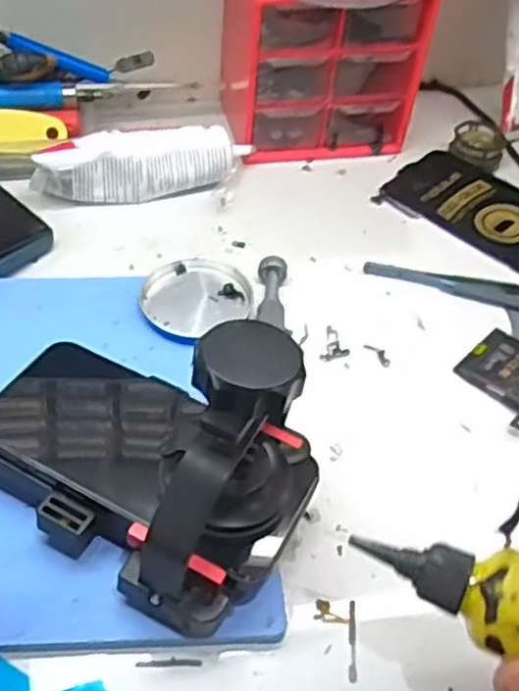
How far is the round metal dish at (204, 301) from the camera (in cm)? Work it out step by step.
Opposite edges: (139, 300), (255, 301)
True size: about 6.8 cm
Size in pixels = sqrt((255 - 139)^2 + (301 - 300)^2) = 116 px
Focal length: about 730 px
Distance from the camera = focal length * true size / size in pixels = 730 * 6.8 / 116 = 42.8 cm
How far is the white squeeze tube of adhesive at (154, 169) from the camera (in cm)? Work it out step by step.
Opposite edges: (35, 166), (250, 152)
True size: about 14.7 cm
Size in pixels = sqrt((250 - 35)^2 + (166 - 152)^2) = 215 px
Distance from the camera = focal length * true size / size in pixels = 730 * 14.7 / 215 = 49.9 cm
